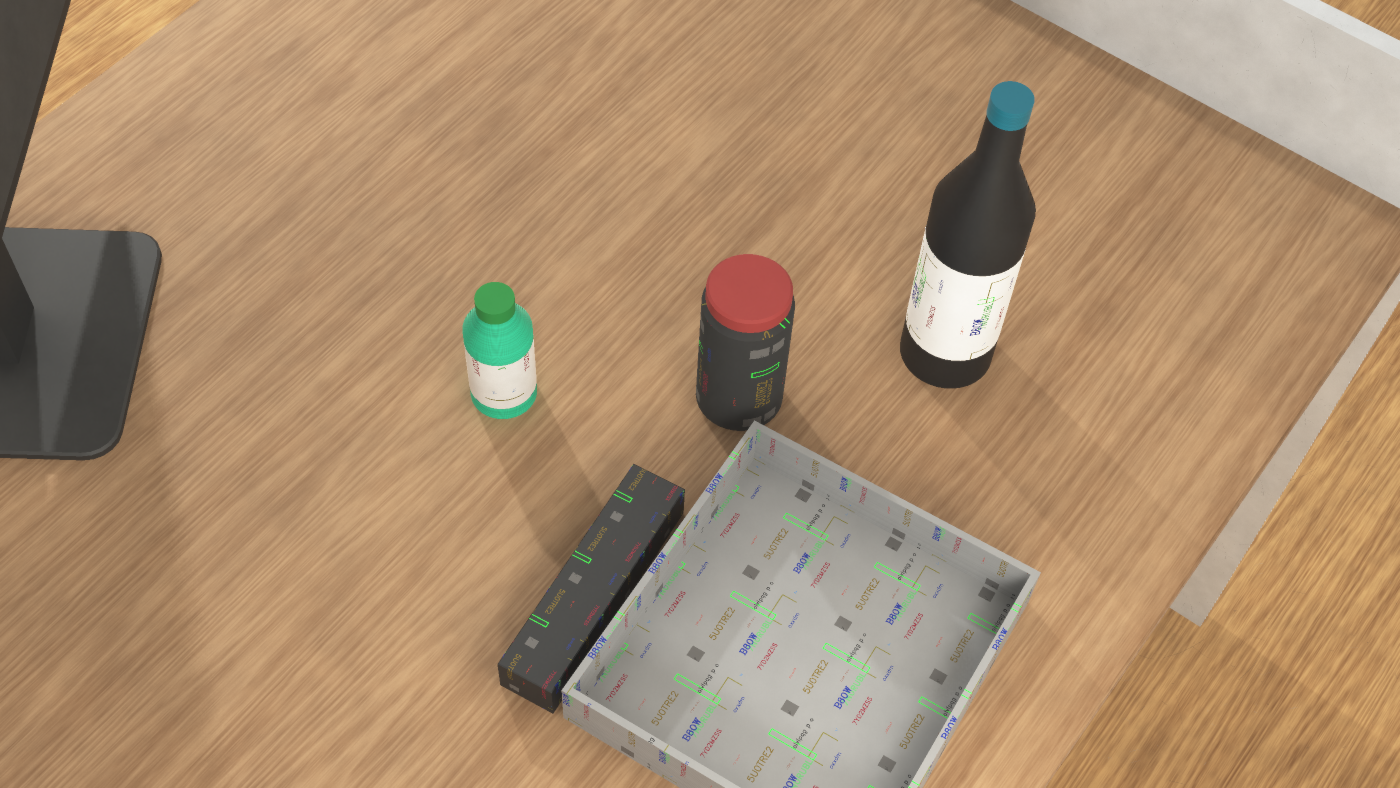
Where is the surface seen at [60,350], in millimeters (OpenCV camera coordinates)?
(-509, -35, 1424)

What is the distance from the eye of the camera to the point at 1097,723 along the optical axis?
2.13 meters

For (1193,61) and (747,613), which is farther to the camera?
(1193,61)

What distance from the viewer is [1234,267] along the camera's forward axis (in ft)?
5.01

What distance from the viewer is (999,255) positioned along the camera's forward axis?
1.30 meters

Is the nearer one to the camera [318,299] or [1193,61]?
[318,299]

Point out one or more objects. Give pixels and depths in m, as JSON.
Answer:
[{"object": "box", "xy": [591, 587], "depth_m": 1.295}, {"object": "jar", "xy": [744, 341], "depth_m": 1.308}]

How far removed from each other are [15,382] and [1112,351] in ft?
2.89

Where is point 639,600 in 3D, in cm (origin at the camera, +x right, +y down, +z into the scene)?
(-4.4, 14.9, 129.0)

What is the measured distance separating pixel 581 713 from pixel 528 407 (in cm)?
27.6

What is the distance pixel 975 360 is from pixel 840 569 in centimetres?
20.7

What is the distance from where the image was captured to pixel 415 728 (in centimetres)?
127.0

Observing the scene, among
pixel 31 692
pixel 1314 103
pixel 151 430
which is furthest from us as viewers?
pixel 1314 103

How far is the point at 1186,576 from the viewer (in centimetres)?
136.1

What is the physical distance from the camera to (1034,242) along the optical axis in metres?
1.53

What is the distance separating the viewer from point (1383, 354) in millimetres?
2446

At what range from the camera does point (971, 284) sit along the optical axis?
1.33m

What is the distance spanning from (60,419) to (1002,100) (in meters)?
0.76
